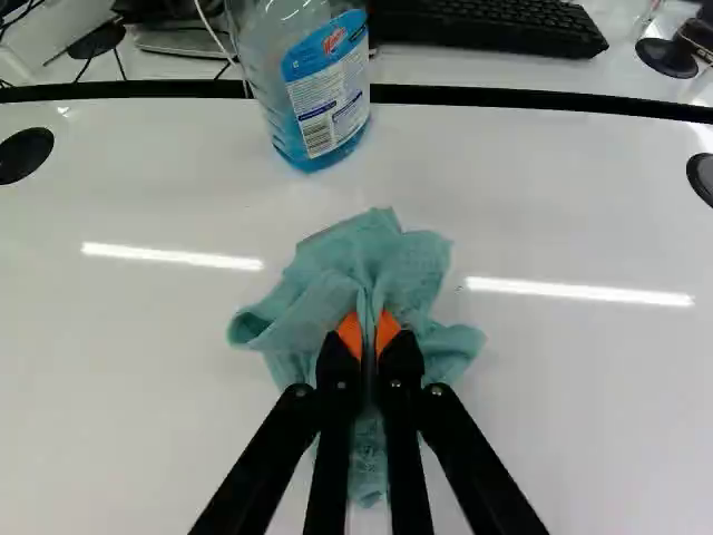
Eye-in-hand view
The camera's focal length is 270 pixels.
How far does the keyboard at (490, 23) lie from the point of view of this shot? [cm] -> 32.5
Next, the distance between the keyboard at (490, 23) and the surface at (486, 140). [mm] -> 167
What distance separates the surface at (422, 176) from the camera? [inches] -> 11.2
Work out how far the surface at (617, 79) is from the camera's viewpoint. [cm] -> 33.1
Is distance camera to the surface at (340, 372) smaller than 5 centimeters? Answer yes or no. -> no
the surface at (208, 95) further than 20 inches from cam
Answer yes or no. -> no
